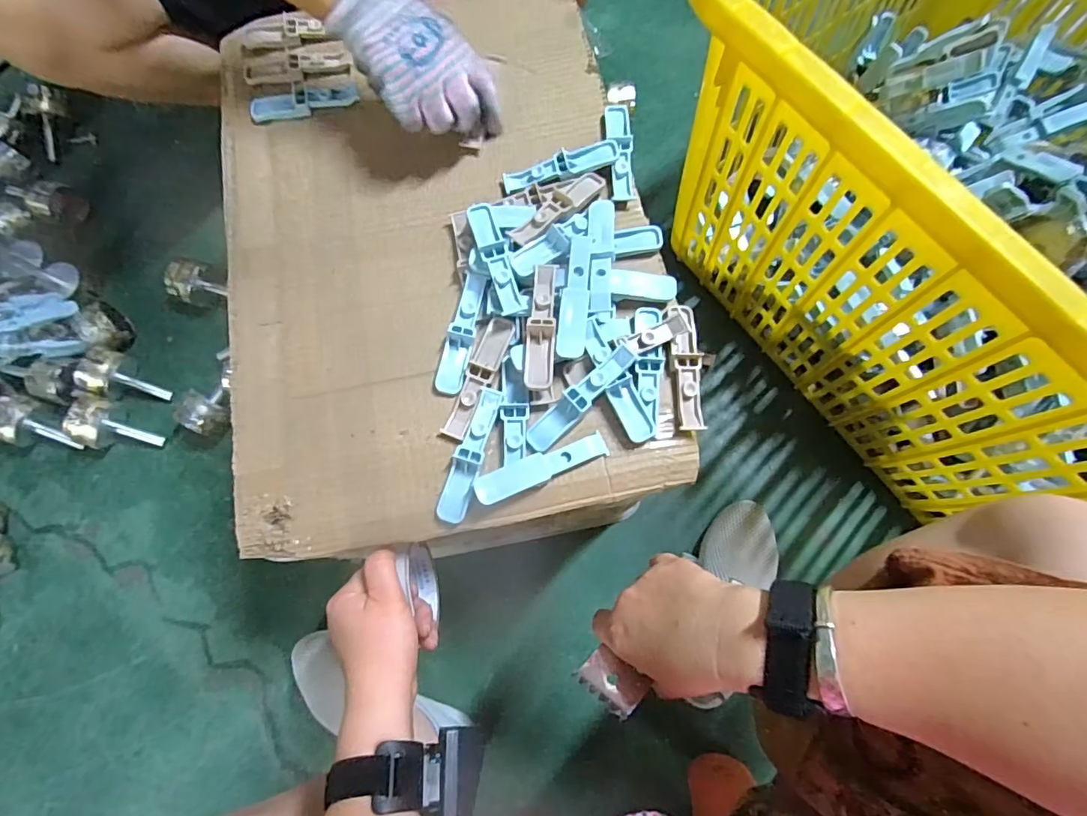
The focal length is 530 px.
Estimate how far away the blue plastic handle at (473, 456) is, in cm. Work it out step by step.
Endpoints: (491, 389), (446, 523)
Physical size ≈ 10.4 cm
Apparent size = √((491 − 446)² + (523 − 389)²) = 141 px
Distance from the camera = focal length × physical size ÷ apparent size = 530 × 10.4 ÷ 141 = 39.1 cm
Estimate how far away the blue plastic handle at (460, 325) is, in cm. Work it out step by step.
Endpoints: (478, 272), (443, 395)
Physical size ≈ 10.1 cm
Apparent size = √((478 − 443)² + (395 − 272)²) = 128 px
Distance from the camera = focal length × physical size ÷ apparent size = 530 × 10.1 ÷ 128 = 41.8 cm
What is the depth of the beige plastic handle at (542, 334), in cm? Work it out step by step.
Endpoints: (547, 265), (545, 403)
Physical size ≈ 10.2 cm
Apparent size = √((547 − 545)² + (403 − 265)²) = 138 px
Distance from the camera = focal length × physical size ÷ apparent size = 530 × 10.2 ÷ 138 = 39.2 cm
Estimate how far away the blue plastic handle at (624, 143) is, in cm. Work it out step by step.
Endpoints: (614, 103), (626, 202)
Physical size ≈ 8.6 cm
Apparent size = √((626 − 614)² + (202 − 103)²) = 100 px
Distance from the camera = focal length × physical size ÷ apparent size = 530 × 8.6 ÷ 100 = 45.6 cm
